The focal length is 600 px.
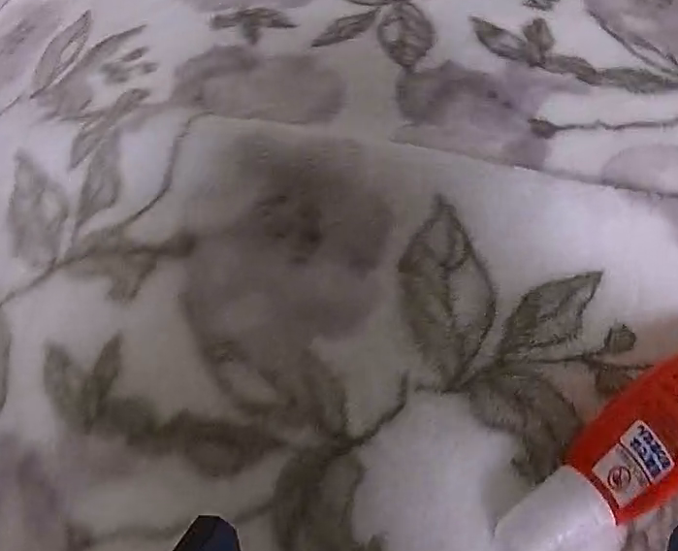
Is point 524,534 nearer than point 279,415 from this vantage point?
Yes

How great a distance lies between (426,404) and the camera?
147mm

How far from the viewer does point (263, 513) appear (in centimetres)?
14.0

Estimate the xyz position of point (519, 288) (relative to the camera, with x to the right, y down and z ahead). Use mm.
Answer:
(49, 3, 157)

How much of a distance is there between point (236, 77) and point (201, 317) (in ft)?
0.32

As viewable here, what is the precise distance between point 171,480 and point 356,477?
0.05 meters

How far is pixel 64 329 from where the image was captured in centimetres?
17.4

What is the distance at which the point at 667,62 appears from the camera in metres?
0.20

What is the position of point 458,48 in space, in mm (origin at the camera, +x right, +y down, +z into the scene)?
(41, -85, 207)

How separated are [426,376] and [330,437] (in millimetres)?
29

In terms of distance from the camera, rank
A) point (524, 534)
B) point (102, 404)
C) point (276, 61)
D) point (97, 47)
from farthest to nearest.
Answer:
point (97, 47)
point (276, 61)
point (102, 404)
point (524, 534)

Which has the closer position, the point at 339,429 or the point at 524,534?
the point at 524,534

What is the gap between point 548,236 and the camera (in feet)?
0.52

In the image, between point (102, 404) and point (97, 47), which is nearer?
point (102, 404)

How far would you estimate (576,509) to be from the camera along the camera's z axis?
11.4cm

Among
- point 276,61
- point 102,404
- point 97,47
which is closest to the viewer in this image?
point 102,404

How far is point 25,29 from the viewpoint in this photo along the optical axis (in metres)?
0.27

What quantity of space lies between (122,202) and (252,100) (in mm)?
57

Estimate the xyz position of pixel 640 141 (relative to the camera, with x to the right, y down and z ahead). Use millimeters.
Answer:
(98, -48, 178)

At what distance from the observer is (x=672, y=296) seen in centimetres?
14.8

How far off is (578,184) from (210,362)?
0.373 feet

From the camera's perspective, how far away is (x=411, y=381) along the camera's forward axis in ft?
0.49
